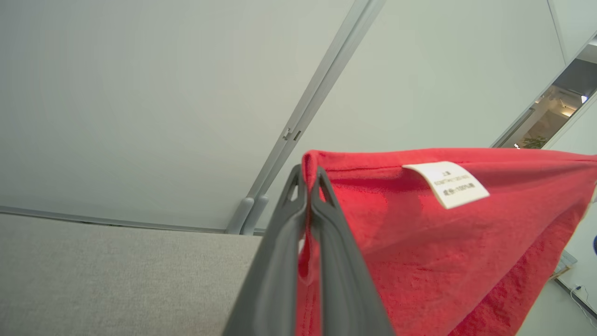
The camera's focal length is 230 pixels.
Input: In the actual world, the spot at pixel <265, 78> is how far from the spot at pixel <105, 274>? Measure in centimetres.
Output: around 43.8 centimetres
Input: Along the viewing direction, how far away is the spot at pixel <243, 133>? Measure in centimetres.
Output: around 58.8 centimetres
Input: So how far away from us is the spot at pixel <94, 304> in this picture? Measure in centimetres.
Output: around 20.7 centimetres
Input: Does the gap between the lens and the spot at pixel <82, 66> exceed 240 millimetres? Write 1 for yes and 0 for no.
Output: 1
